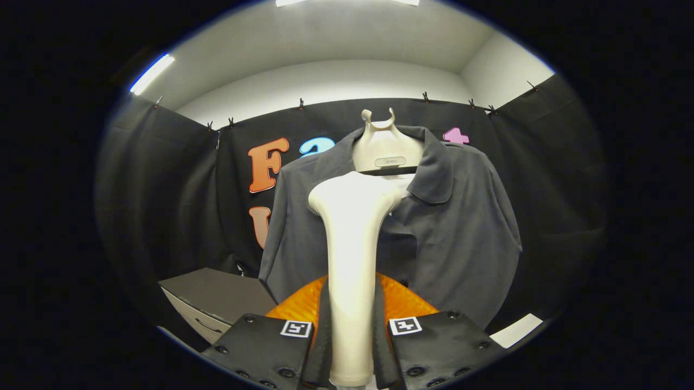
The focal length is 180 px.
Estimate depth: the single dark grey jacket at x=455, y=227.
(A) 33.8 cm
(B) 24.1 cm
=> (B)
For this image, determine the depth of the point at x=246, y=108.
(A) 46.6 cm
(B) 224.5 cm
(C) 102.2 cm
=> (C)
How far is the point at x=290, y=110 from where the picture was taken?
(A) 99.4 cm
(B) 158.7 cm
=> (A)
